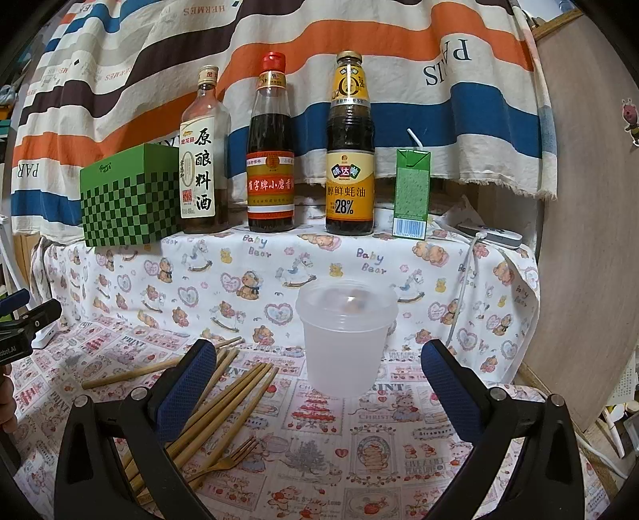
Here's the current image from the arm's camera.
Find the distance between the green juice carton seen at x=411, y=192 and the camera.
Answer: about 26.2 cm
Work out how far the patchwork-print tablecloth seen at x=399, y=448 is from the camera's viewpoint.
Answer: about 16.0 cm
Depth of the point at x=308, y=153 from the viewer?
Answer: about 30.6 cm
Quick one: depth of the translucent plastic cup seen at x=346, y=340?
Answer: about 19.7 cm
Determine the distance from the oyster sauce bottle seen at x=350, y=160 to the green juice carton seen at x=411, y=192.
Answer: about 8.0 cm
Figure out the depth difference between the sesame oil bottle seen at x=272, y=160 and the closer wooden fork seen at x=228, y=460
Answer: about 13.1 cm
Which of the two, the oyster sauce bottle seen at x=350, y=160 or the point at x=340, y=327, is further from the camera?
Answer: the oyster sauce bottle seen at x=350, y=160
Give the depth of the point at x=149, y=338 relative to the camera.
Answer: about 30.1 cm
